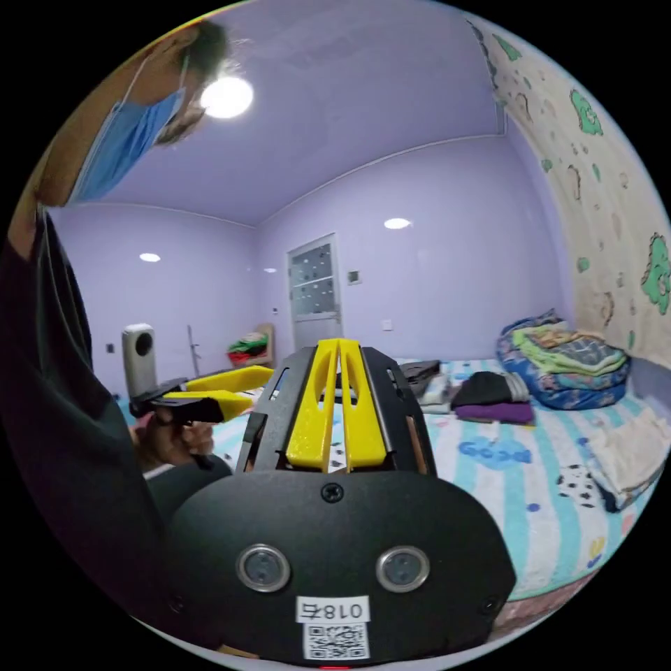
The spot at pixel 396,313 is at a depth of 2.05 m.
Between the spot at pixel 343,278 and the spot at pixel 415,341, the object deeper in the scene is the spot at pixel 343,278.
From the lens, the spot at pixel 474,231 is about 1.46 m away.
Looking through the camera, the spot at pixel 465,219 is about 1.49 m away.
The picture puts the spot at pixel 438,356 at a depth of 1.85 m.
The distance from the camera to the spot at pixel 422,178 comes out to 1.65 m.
